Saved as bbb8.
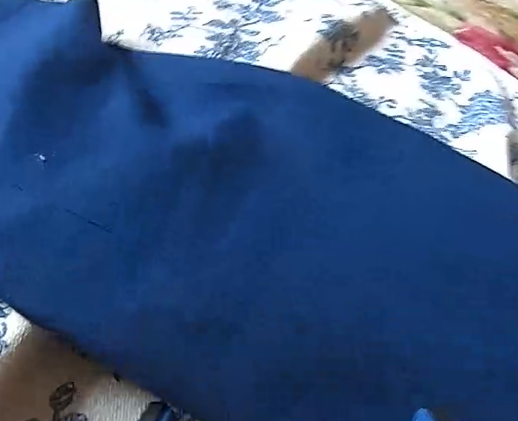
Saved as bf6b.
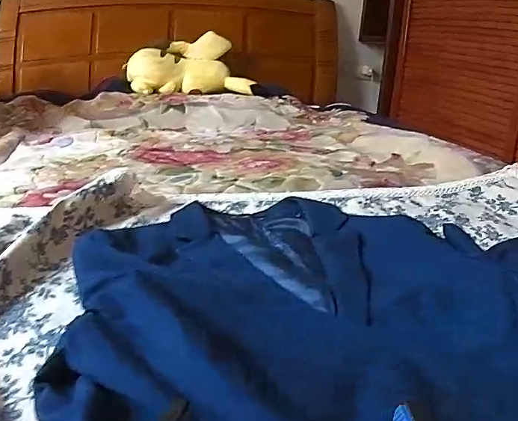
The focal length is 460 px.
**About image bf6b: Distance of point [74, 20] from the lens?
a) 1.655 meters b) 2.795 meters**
a

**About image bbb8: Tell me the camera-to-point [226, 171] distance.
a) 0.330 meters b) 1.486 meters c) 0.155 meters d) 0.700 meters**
c

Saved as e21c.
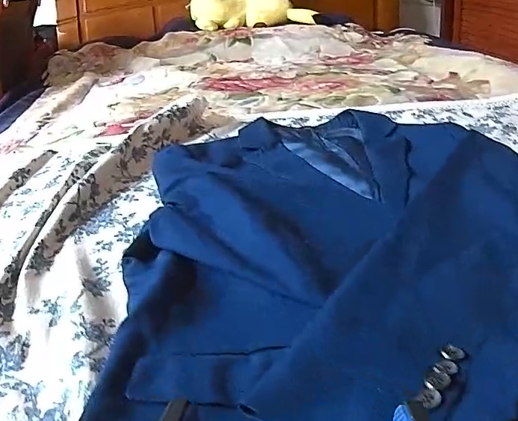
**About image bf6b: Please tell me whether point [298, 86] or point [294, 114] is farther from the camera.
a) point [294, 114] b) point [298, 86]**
b

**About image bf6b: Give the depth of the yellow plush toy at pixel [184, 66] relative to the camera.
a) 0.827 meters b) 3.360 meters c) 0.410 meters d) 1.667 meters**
d

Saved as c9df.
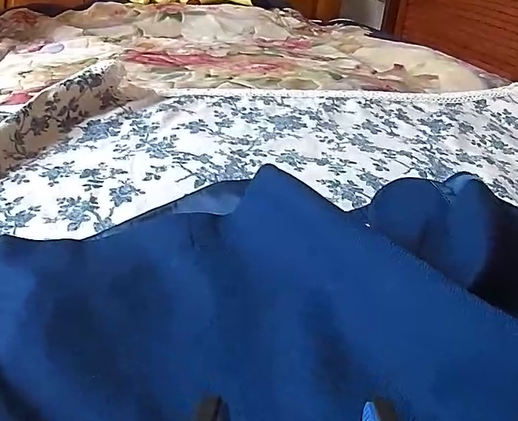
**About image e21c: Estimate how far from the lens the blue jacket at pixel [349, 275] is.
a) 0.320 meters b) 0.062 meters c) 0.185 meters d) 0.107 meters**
a

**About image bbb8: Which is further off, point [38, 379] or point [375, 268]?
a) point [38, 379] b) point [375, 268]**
b

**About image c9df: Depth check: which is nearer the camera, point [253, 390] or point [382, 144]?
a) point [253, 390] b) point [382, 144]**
a

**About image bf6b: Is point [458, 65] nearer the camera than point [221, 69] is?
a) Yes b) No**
a

